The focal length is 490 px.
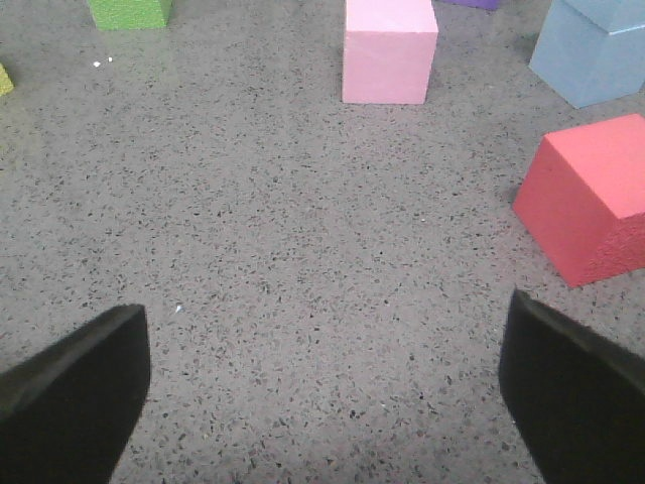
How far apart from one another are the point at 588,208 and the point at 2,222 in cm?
33.0

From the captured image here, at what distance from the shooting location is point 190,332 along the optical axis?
0.256m

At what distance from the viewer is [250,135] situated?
1.162 feet

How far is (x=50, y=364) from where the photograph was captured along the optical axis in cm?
7.0

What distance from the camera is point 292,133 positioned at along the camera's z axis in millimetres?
356

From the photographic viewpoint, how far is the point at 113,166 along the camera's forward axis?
13.10 inches

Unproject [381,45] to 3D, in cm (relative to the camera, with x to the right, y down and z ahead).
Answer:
(4.0, -11.9, 34.0)

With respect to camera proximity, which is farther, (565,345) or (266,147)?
(266,147)

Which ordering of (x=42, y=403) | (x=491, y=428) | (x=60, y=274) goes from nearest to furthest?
1. (x=42, y=403)
2. (x=491, y=428)
3. (x=60, y=274)

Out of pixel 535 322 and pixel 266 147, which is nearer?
pixel 535 322

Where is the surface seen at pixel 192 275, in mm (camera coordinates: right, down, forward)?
(-73, 31, 278)

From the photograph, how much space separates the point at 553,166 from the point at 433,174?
8.2cm

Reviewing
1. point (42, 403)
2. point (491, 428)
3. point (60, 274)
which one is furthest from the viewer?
point (60, 274)

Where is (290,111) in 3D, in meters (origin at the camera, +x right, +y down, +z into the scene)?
(-0.025, -0.081, 0.372)

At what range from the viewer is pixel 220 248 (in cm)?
29.0

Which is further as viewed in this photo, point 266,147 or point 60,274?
point 266,147

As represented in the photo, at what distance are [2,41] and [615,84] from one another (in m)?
0.502

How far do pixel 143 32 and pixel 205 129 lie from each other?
0.151m

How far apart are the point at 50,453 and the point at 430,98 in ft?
1.180

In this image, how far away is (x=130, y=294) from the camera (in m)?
0.270

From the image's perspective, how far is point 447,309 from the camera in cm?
26.5

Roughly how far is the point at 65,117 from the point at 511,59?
0.355 metres

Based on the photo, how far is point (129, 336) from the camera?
8.9 centimetres
